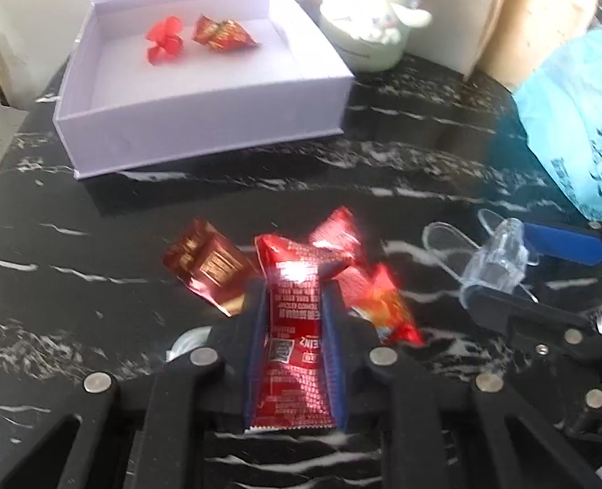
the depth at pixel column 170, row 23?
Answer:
Around 0.283 m.
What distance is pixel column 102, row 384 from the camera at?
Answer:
0.068 m from the camera.
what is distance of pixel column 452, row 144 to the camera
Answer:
0.305 m from the camera.
